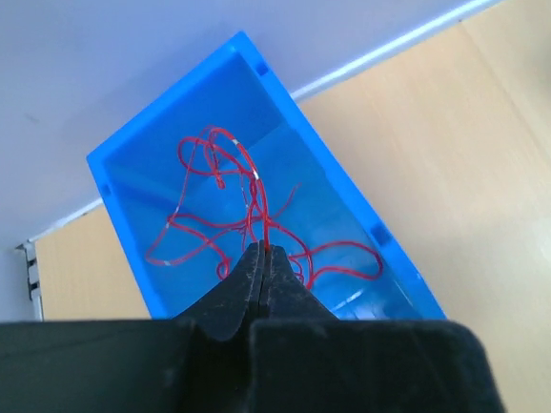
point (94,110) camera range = 30.4 cm
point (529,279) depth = 26.3 cm
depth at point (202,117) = 29.2 cm
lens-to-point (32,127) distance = 29.8 cm
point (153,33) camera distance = 25.5 cm
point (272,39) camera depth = 29.4 cm
